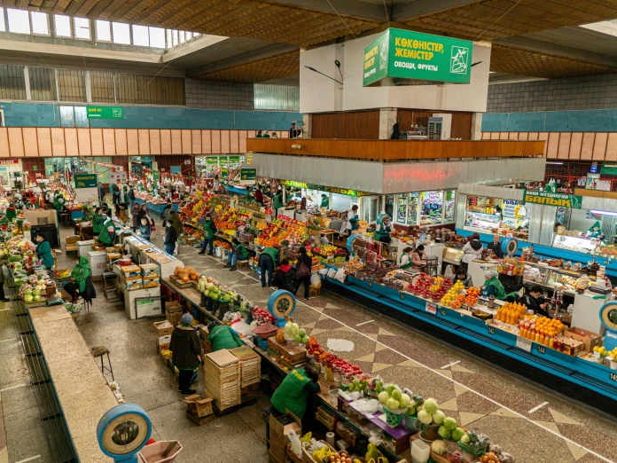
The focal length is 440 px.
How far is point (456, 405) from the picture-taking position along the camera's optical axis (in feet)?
24.5

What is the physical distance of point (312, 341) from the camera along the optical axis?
23.9ft

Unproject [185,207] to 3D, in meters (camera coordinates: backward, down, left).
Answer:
(-20.09, -1.12, 5.64)

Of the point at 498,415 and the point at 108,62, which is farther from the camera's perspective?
the point at 108,62

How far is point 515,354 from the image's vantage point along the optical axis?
8335 millimetres

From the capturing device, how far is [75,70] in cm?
2419

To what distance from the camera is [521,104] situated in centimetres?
2681

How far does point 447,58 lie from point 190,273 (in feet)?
23.9

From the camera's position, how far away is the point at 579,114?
2399 centimetres

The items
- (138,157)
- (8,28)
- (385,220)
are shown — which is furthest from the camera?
(138,157)

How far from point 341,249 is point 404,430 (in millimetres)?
9331

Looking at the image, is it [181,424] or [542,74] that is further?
[542,74]

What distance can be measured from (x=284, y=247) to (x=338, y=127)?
5.68 m

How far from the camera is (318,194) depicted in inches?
821

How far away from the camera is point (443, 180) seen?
14569 millimetres

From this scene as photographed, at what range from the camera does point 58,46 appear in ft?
72.7

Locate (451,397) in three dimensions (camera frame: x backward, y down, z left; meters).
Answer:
(-7.71, 2.89, -2.48)

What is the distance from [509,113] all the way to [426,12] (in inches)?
692

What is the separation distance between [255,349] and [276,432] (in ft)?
6.70

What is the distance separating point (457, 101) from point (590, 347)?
10712 mm

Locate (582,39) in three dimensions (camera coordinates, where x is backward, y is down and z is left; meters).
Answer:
(-17.16, -7.36, -10.52)

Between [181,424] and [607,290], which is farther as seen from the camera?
[607,290]

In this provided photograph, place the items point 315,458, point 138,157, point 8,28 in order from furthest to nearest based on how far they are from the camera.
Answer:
point 138,157, point 8,28, point 315,458
